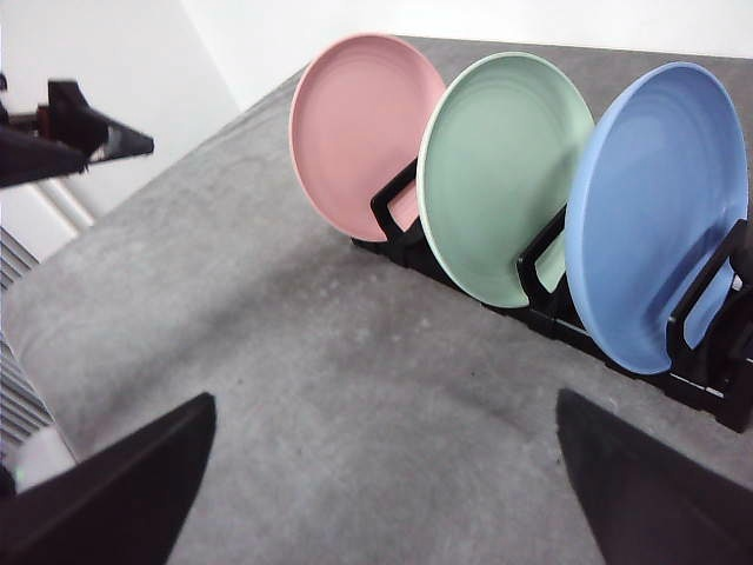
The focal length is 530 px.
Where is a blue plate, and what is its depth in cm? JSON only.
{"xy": [660, 185], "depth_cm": 37.2}
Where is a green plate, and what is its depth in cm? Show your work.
Position in the image: (508, 128)
Opposite edges: (452, 279), (537, 56)
Size in pixels = √((537 - 452)² + (279 - 56)²) = 239 px
Actual size ≈ 18.8 cm
Depth = focal length × actual size / size in pixels = 530 × 18.8 / 239 = 41.7 cm
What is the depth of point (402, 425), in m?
0.423
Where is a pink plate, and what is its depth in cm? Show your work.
Position in the image: (367, 94)
Opposite edges: (321, 214), (391, 37)
Size in pixels = √((391 - 321)² + (214 - 37)²) = 190 px
Actual size ≈ 18.7 cm
Depth = focal length × actual size / size in pixels = 530 × 18.7 / 190 = 52.2 cm
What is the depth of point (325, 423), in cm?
44.9
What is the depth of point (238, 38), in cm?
141.7
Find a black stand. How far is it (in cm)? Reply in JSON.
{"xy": [710, 377], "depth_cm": 35.7}
